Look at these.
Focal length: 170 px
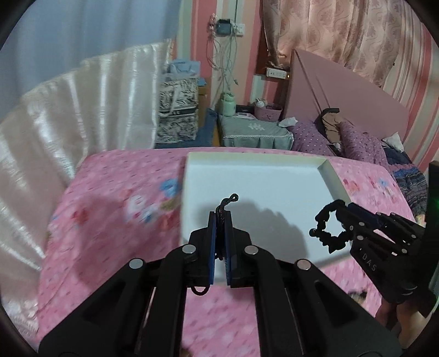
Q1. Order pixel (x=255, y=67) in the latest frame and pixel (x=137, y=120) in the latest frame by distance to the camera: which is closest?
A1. Pixel (x=137, y=120) in the latest frame.

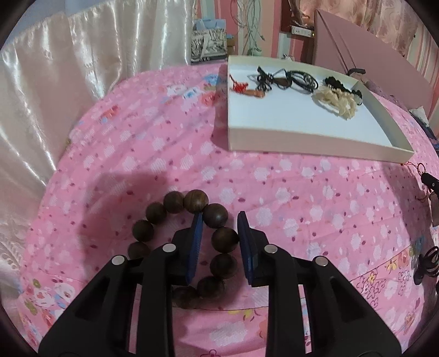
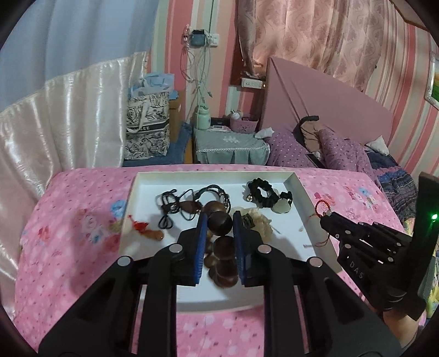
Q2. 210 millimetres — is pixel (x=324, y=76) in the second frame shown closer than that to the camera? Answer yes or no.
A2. No.

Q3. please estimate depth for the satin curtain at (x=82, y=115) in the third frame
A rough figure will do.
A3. 375 millimetres.

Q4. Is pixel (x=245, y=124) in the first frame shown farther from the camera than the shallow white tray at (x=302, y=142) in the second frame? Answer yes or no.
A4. Yes.

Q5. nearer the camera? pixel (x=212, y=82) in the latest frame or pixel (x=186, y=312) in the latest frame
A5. Pixel (x=186, y=312) in the latest frame.

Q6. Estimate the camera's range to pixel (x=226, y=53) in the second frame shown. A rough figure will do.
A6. 700 millimetres.

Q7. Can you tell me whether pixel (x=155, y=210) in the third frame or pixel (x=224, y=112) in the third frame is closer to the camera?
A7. Pixel (x=155, y=210) in the third frame.

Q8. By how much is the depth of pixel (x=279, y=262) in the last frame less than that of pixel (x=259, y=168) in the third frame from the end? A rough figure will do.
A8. 300 millimetres.

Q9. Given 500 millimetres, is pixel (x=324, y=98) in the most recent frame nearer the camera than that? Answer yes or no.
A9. No.

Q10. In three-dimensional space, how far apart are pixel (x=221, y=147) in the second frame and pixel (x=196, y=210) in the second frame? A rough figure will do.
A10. 87 millimetres.

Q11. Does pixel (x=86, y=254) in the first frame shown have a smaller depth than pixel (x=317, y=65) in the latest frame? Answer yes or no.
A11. Yes.

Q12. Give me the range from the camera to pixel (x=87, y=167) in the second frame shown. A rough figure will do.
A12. 169 millimetres.

